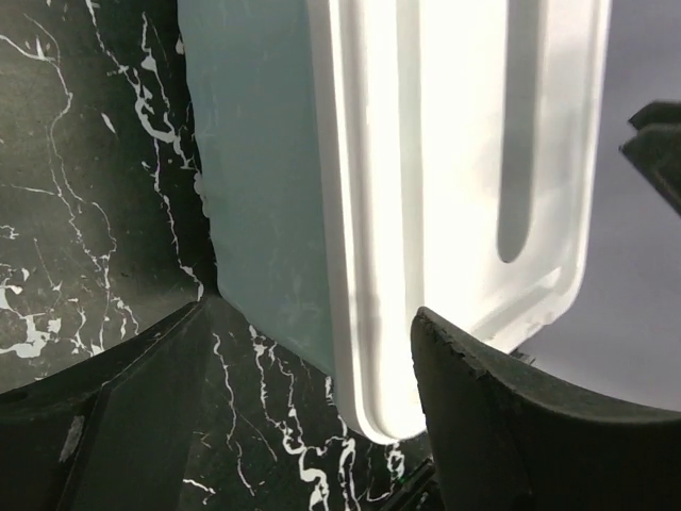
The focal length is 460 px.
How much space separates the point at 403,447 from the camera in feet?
1.596

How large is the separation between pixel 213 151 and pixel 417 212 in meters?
0.127

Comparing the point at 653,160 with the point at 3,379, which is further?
the point at 3,379

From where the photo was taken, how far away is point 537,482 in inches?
2.65

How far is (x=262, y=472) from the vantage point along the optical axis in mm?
347

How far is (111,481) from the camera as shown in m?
0.076

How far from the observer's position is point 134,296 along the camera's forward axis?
25.4cm

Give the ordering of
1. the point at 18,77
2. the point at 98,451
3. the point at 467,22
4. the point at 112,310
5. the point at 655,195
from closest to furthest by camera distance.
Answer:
the point at 98,451 → the point at 467,22 → the point at 18,77 → the point at 112,310 → the point at 655,195

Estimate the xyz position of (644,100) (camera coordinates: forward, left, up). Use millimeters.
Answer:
(483, -309, 158)

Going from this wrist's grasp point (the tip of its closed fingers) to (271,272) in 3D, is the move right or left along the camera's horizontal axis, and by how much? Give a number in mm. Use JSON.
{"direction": "left", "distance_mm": 23}

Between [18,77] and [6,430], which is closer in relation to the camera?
[6,430]

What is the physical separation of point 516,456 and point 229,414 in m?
0.276

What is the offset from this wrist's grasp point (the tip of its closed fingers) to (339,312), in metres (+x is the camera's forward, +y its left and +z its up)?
(0.017, -0.010, -0.001)

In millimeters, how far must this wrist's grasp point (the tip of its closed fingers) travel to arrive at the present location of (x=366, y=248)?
30

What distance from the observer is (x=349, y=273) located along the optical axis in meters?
0.159

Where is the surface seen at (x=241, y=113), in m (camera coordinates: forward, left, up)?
(0.208, 0.046, 0.065)

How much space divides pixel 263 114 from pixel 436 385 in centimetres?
13.3

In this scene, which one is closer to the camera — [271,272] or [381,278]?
[381,278]

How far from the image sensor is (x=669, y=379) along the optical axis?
0.561 metres

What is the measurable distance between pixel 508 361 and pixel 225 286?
206mm

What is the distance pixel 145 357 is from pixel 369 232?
0.084 m

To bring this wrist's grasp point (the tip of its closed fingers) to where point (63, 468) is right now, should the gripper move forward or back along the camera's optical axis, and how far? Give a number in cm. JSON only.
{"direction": "back", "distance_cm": 8.7}

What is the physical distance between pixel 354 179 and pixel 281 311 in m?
0.096

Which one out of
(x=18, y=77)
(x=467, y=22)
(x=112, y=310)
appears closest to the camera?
(x=467, y=22)

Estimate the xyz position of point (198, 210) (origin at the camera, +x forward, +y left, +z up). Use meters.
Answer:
(0.274, 0.086, 0.027)

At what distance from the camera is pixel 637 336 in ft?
1.863

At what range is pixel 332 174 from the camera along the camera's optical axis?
15.0 cm
